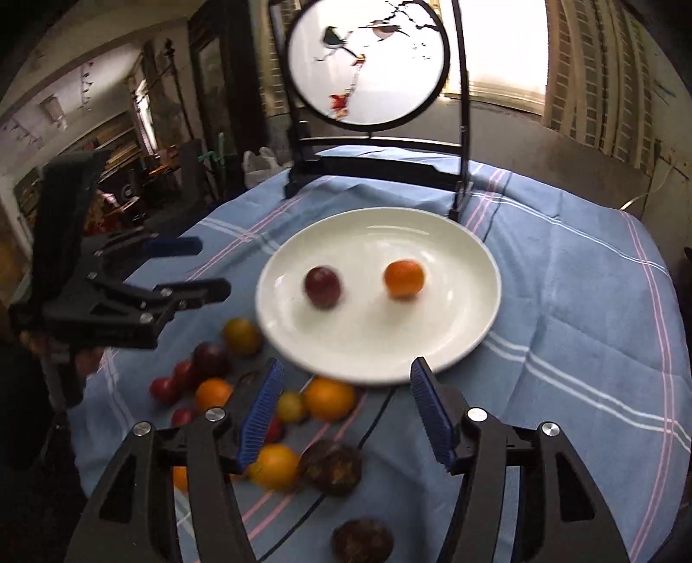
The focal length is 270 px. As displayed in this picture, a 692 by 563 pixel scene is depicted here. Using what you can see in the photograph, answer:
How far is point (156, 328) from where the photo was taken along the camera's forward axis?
0.377ft

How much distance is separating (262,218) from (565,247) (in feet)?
1.690

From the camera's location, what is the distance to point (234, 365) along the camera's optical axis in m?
0.247

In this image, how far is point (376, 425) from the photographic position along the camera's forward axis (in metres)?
0.189

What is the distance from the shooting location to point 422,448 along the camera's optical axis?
0.536 feet

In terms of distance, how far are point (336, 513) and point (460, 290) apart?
0.779 ft

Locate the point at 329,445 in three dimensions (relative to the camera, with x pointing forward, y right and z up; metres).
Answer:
(0.159, -0.012, -0.102)

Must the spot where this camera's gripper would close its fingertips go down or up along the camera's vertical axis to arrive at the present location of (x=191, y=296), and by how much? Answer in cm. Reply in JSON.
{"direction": "up", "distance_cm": 3.5}

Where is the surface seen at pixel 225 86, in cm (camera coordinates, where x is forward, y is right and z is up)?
(108.7, -72.6, 122.9)

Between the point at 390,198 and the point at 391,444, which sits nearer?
the point at 391,444

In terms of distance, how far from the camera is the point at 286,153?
143.7cm

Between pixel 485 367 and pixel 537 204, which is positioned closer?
pixel 485 367

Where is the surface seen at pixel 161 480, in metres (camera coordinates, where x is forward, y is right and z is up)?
(0.048, -0.054, -0.053)

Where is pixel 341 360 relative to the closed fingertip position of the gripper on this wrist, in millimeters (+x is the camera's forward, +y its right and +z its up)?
(101, -7, -21)

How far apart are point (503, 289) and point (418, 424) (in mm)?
185

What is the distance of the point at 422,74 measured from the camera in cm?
28.8

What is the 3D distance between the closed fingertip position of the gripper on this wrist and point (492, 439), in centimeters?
8.0

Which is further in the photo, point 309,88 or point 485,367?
point 309,88

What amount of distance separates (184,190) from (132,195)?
2.336 metres

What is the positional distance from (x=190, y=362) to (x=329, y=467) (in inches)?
6.93

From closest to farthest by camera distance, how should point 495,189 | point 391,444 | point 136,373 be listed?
point 391,444
point 136,373
point 495,189

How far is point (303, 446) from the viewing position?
0.609 ft

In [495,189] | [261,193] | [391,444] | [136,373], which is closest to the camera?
[391,444]

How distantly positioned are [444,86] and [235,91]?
1.382 metres

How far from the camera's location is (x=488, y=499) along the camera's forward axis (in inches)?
1.62

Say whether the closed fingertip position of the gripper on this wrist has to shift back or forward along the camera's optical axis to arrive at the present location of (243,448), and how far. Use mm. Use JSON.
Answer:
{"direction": "back", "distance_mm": 66}

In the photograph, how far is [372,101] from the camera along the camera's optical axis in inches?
14.14
